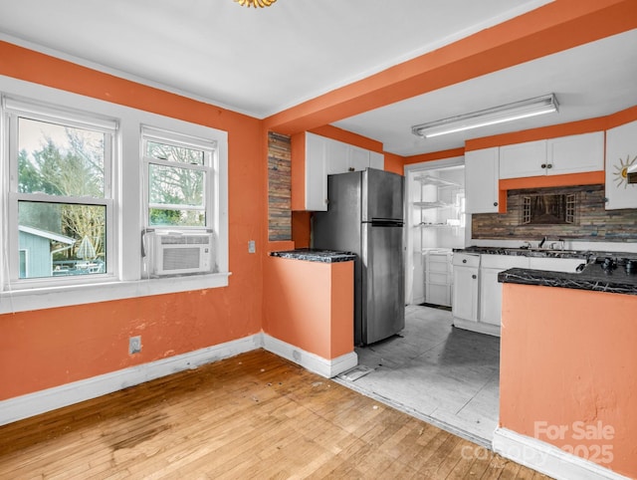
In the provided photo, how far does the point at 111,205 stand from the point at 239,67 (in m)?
1.49

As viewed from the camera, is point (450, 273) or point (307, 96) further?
point (450, 273)

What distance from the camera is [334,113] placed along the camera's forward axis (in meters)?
2.98

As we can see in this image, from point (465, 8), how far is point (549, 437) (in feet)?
7.75

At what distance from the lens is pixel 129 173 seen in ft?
8.77

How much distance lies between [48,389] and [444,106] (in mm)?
4043

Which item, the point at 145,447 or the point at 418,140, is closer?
the point at 145,447

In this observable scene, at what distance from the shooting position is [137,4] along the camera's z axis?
5.92 feet

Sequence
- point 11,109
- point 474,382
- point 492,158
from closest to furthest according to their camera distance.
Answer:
point 11,109 < point 474,382 < point 492,158

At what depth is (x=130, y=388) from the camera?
2.65 m

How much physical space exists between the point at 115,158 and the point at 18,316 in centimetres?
131

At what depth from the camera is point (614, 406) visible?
1592mm

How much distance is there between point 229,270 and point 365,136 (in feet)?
8.16

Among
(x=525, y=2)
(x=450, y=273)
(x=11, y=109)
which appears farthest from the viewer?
(x=450, y=273)

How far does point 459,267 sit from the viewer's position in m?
4.25

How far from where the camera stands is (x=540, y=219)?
4184 millimetres

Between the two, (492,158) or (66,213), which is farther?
(492,158)

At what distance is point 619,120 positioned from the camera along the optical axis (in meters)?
3.38

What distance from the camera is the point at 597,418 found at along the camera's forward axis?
1.63 meters

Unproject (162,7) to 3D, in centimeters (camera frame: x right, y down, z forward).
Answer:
(-86, -129, 183)

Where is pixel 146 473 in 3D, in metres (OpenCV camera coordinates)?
(-0.92, 1.25, 1.76)

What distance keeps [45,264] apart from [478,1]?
10.6 feet

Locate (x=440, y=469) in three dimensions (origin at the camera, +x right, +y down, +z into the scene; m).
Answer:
(0.66, 1.24, 1.79)
